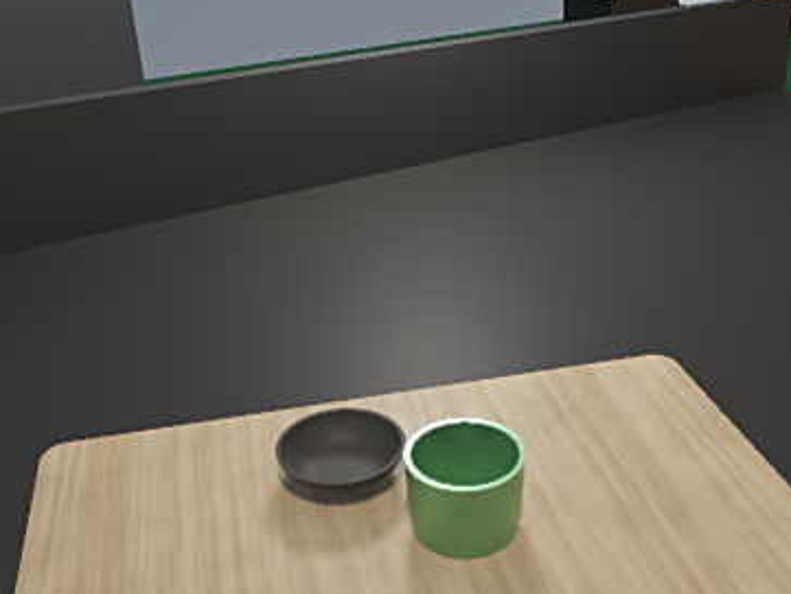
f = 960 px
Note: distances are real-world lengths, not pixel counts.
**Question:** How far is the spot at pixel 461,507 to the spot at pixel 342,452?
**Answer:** 12.7 centimeters.

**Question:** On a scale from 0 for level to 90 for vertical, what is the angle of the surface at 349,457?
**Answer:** 2 deg.

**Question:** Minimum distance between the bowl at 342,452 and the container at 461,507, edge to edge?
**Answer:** 1.7 centimeters.

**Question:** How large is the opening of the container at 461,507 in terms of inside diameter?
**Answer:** 6.1 centimeters.

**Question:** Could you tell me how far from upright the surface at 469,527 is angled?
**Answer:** 3 deg.

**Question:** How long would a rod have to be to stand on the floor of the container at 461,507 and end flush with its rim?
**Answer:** 4.6 centimeters.

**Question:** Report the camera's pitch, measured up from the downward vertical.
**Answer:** 63 deg.

